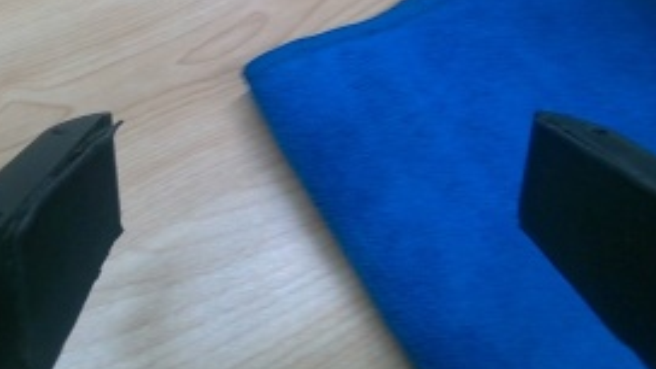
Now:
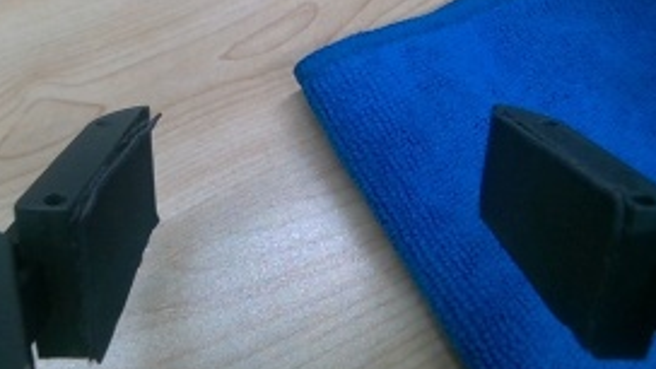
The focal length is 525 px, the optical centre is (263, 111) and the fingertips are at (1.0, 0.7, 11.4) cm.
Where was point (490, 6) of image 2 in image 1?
[420, 13]
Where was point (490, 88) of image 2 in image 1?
[418, 86]
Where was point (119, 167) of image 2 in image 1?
[67, 178]
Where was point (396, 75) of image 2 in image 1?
[332, 76]
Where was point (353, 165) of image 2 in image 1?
[291, 156]
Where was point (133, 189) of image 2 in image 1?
[88, 199]
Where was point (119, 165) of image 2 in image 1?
[68, 175]
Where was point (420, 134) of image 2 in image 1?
[351, 127]
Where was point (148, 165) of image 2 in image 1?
[107, 169]
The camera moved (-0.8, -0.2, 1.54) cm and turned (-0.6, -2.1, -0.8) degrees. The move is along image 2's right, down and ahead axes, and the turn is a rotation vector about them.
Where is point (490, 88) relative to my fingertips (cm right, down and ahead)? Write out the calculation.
In image 1: (418, 86)
Lens distortion: small
With the camera's turn undone = (418, 86) rotated by (0.6, 2.1, 0.8) degrees = (440, 82)
Disparity in x = 440 - 490 = -50 px
Pixels from centre = 440 - 263 = 177 px
Depth = (focal length × move right - pixels from centre × move ahead) / disparity = (525 × (-0.8) - 177 × 1.54) / (-50) = (-420 - 272.58) / (-50) = -692.58 / (-50) = 13.9 cm
Right of the camera = (x - centre x) × depth / focal length = (490 - 263) × 13.9 / 525 = 6.0 cm
Down from the camera = (y - centre y) × depth / focal length = (88 - 111) × 13.9 / 525 = -0.6 cm
From the fingertips = (right, down, depth) - fingertips = (6.0, -0.6, 13.9) - (1.0, 0.7, 11.4) = (5.0, -1.3, 2.5) cm
Between the fingers? no
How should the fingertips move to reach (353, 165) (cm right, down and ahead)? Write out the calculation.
In image 1: (291, 156)
Lens distortion: small
With the camera's turn undone = (291, 156) rotated by (0.6, 2.1, 0.8) degrees = (310, 151)
Disparity in x = 310 - 353 = -43 px
Pixels from centre = 310 - 263 = 47 px
Depth = (focal length × move right - pixels from centre × move ahead) / disparity = (525 × (-0.8) - 47 × 1.54) / (-43) = (-420 - 72.38) / (-43) = -492.38 / (-43) = 11.5 cm
Right of the camera = (x - centre x) × depth / focal length = (353 - 263) × 11.5 / 525 = 2.0 cm
Down from the camera = (y - centre y) × depth / focal length = (165 - 111) × 11.5 / 525 = 1.2 cm
From the fingertips = (right, down, depth) - fingertips = (2.0, 1.2, 11.5) - (1.0, 0.7, 11.4) = (1.0, 0.5, 0.1) cm
Between the fingers? yes
